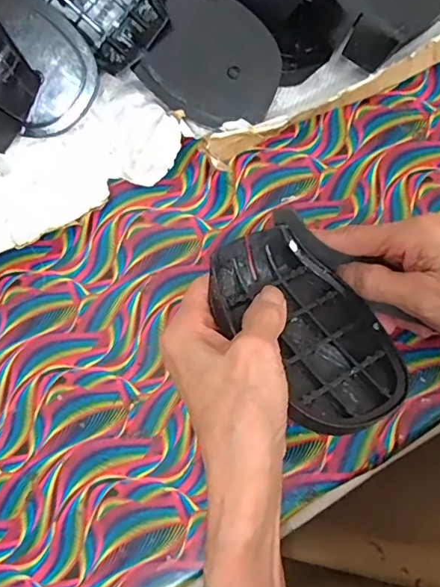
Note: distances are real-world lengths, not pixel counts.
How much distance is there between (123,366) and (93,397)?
0.029m

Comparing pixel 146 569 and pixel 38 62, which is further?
pixel 38 62

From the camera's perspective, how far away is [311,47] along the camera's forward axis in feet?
1.338

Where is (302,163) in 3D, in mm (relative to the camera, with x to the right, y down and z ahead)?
(63, -99, 379)

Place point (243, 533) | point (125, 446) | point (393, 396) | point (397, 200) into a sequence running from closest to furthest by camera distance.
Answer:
point (243, 533)
point (393, 396)
point (125, 446)
point (397, 200)

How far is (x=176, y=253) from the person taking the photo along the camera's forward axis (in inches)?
14.35

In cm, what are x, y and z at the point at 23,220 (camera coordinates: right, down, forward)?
(-14.3, -5.3, 36.2)

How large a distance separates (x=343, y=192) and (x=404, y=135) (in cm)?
7.0

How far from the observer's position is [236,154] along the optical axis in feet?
1.217

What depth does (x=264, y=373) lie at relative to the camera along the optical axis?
0.241 m

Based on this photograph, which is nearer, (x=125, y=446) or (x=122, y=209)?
(x=125, y=446)

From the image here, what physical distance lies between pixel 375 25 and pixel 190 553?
38.8 cm

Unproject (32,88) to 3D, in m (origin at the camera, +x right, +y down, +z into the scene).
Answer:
(-0.131, -0.144, 0.348)

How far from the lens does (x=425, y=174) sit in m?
0.374

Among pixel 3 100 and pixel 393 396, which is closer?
pixel 393 396

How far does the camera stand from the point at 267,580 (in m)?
0.247

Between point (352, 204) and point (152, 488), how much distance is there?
0.794ft

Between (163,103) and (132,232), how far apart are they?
0.103 meters

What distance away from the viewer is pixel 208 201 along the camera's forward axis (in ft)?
1.228

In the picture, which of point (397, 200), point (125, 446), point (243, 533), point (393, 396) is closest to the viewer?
point (243, 533)

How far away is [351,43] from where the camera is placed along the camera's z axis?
14.99 inches

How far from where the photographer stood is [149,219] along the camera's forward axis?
0.374 meters

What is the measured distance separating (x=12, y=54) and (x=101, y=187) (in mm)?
103
